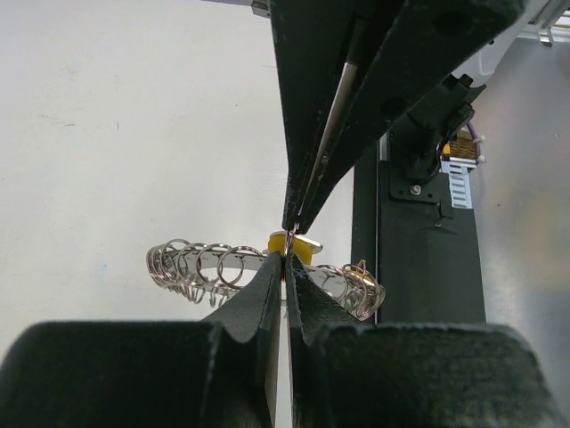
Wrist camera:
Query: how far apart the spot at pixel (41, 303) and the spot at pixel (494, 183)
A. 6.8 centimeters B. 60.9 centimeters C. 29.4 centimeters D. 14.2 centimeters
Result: B. 60.9 centimeters
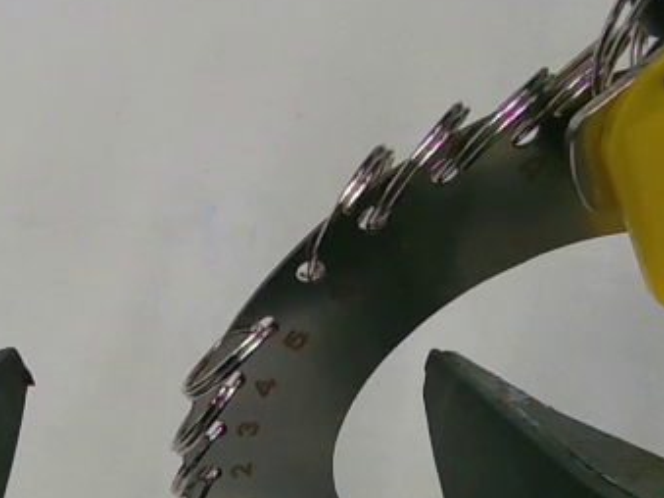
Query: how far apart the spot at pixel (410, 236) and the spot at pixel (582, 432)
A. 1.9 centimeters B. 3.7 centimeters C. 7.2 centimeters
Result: B. 3.7 centimeters
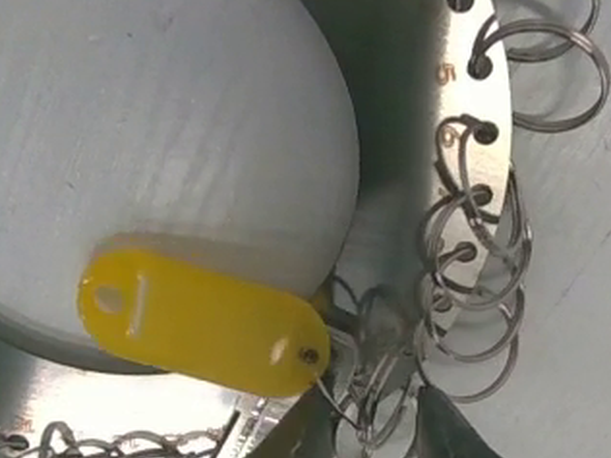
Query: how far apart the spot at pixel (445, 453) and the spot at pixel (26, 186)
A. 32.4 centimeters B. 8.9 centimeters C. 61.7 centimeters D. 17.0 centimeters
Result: B. 8.9 centimeters
